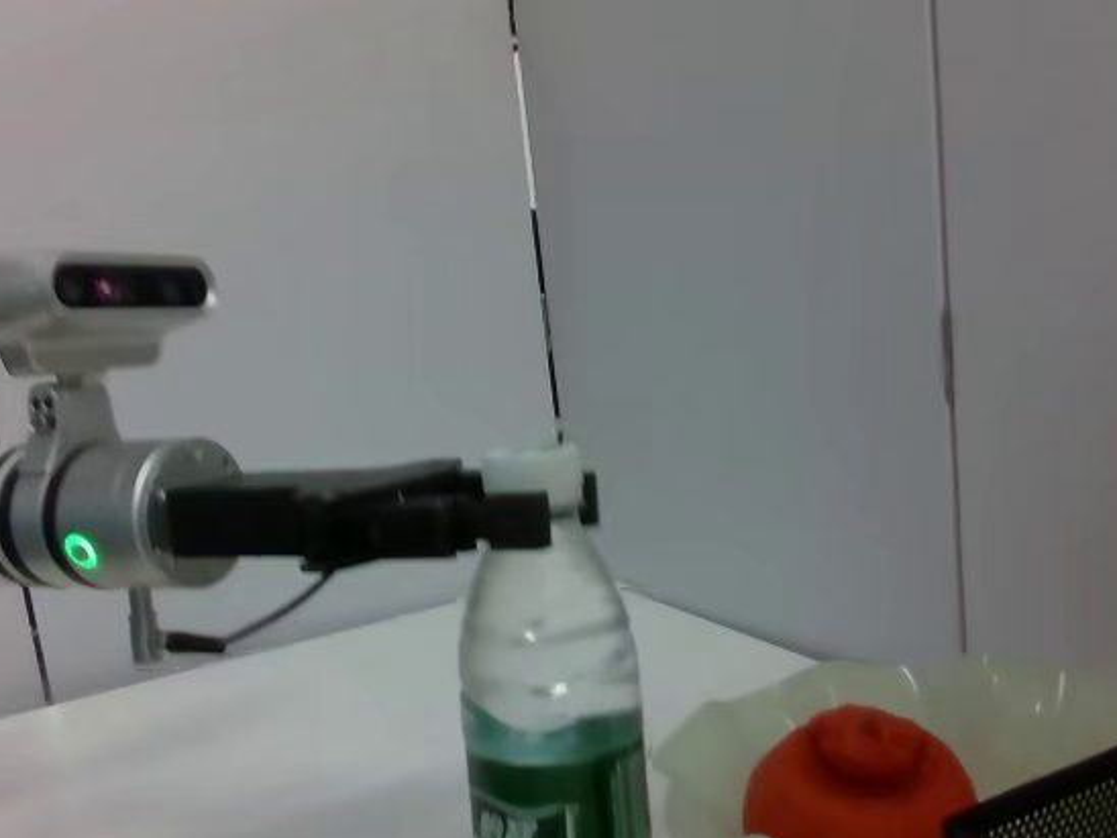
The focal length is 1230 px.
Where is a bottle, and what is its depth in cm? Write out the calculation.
Pixel: (547, 653)
Edges: (462, 721), (641, 708)
Span in pixels = sqrt((641 - 462)^2 + (721 - 708)^2) = 179 px
Actual span ≈ 6.2 cm
Distance from the camera = focal length * actual span / span in pixels = 1230 * 6.2 / 179 = 42.6 cm
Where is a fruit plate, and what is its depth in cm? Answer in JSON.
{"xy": [1018, 722], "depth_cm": 53.7}
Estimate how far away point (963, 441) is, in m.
0.616
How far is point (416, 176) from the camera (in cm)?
91.2
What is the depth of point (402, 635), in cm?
89.6
